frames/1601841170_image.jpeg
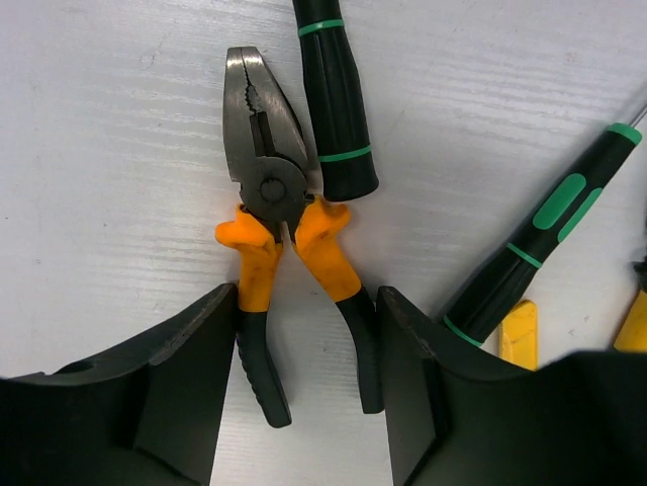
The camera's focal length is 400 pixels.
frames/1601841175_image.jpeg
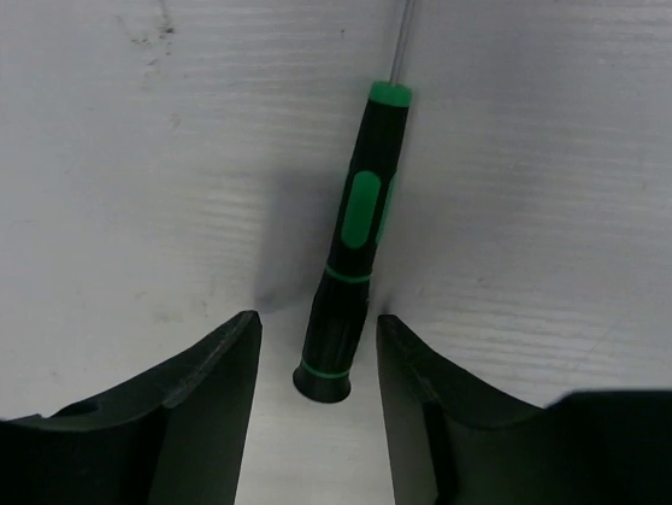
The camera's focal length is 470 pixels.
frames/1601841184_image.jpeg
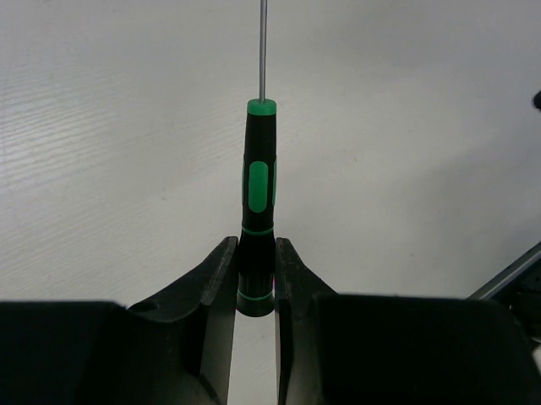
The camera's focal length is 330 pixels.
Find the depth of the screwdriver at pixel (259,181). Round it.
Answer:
12 centimeters.
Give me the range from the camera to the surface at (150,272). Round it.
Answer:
Roughly 27 centimeters.
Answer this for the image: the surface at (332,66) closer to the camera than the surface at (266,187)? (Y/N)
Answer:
N
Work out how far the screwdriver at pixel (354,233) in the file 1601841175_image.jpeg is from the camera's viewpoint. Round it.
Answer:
I'd say 12 centimeters.
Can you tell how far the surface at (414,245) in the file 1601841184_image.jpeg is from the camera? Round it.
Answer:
37 centimeters or so.
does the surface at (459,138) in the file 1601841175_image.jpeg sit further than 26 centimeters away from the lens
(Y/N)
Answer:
N
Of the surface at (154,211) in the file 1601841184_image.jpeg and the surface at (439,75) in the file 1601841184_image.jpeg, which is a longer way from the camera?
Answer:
I think the surface at (439,75) in the file 1601841184_image.jpeg.
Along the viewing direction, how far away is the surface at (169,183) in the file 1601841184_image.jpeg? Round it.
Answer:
The surface at (169,183) in the file 1601841184_image.jpeg sits about 27 centimeters away.
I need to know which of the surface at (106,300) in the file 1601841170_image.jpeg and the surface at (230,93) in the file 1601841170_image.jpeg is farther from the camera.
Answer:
The surface at (106,300) in the file 1601841170_image.jpeg.
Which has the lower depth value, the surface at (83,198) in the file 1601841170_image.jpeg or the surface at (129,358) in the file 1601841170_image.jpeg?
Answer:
The surface at (129,358) in the file 1601841170_image.jpeg.
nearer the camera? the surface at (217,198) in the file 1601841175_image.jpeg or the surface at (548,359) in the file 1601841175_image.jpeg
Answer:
the surface at (217,198) in the file 1601841175_image.jpeg
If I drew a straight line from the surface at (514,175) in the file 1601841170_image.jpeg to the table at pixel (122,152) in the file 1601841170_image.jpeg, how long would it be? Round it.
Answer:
Just about 13 centimeters.
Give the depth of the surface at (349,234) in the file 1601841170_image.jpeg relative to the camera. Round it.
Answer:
14 centimeters from the camera.
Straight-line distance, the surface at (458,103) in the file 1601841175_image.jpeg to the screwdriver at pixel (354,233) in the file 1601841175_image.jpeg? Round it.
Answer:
I'd say 4 centimeters.
